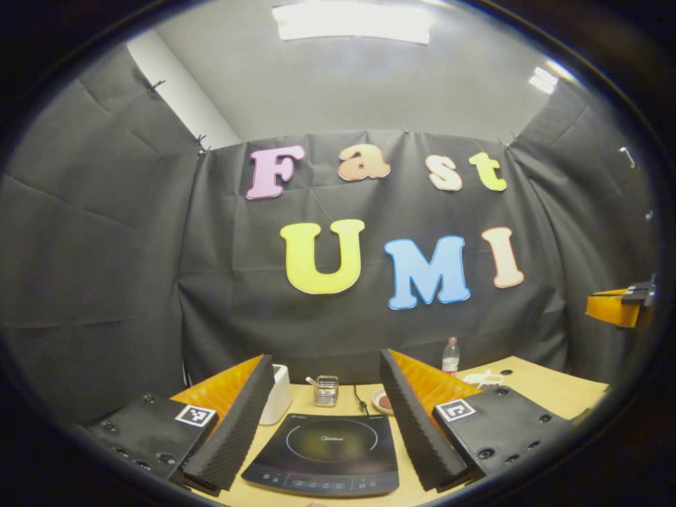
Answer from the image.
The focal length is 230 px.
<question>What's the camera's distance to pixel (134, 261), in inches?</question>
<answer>I'd say 25.3 in.</answer>
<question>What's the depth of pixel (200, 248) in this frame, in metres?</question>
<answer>Estimated at 0.949 m.</answer>
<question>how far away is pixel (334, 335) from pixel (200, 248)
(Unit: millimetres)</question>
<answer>About 778 mm.</answer>
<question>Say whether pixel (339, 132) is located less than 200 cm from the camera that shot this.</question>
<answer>yes</answer>
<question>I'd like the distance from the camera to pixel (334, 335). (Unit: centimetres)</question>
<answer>It's roughly 87.3 cm from the lens.</answer>
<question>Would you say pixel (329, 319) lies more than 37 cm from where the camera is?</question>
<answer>yes</answer>
